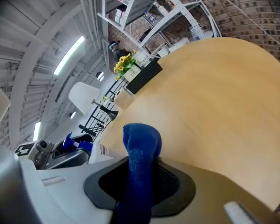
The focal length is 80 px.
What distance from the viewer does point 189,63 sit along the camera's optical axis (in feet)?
0.864

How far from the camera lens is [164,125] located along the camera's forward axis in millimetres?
193

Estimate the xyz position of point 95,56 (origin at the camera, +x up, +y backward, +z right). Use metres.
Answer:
(2.797, -3.258, -2.199)

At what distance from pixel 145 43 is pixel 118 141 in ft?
4.517

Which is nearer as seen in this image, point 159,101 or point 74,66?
point 159,101

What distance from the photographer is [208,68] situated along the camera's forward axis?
17.7 cm

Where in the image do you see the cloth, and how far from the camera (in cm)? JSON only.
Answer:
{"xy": [139, 159], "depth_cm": 7.5}

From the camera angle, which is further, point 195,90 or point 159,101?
point 159,101

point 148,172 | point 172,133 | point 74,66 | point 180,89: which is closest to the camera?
point 148,172

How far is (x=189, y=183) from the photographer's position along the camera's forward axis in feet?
0.129

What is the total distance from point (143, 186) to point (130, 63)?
0.577 metres

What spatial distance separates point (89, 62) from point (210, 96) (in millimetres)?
4685

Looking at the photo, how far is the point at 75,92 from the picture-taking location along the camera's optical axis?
16.92 inches

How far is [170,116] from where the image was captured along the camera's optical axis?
19.5cm

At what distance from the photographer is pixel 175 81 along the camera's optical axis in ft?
0.889

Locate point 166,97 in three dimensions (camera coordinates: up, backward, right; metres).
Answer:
(0.048, -0.255, 0.088)

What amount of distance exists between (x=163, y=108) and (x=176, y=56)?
0.402 meters

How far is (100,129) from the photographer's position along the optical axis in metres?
3.524
